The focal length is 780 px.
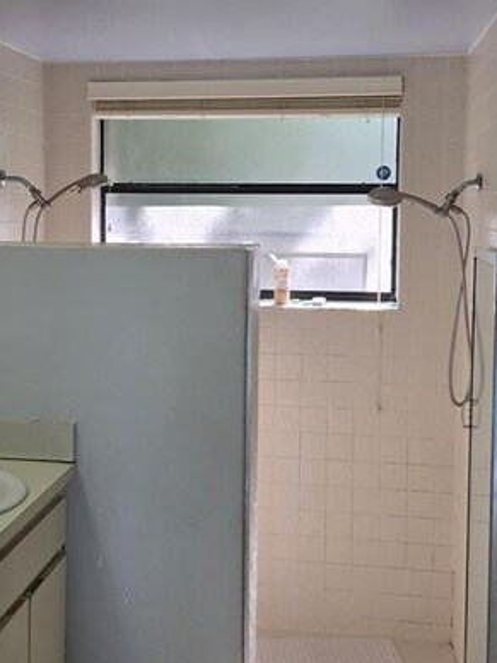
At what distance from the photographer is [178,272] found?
84.3 inches

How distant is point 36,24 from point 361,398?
1.95 m

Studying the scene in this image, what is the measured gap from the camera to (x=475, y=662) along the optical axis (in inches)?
101

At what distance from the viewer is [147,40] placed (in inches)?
111

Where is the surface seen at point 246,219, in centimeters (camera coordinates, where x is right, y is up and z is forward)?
(-1, 50, 346)

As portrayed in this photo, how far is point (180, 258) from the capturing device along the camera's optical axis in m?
2.14

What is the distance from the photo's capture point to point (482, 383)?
2.49 metres

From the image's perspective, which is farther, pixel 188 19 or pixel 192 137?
pixel 192 137

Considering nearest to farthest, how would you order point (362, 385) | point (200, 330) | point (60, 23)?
1. point (200, 330)
2. point (60, 23)
3. point (362, 385)

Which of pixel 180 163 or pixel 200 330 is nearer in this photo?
pixel 200 330

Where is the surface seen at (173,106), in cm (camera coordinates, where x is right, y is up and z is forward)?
(-33, 97, 330)

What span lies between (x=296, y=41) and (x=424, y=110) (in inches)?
26.4

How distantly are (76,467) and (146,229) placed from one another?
4.96 feet

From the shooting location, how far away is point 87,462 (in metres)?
2.24

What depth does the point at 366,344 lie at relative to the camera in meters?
3.33

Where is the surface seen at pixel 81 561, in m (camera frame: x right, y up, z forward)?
(-0.49, -0.66, 2.29)

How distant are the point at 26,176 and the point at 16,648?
1.97m

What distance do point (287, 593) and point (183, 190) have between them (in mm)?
1820

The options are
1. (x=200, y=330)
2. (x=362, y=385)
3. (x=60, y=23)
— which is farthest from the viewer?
(x=362, y=385)

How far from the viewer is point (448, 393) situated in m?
3.30

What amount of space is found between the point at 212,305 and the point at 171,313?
0.12 meters

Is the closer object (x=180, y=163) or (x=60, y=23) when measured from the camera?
(x=60, y=23)

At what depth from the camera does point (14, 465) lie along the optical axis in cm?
224
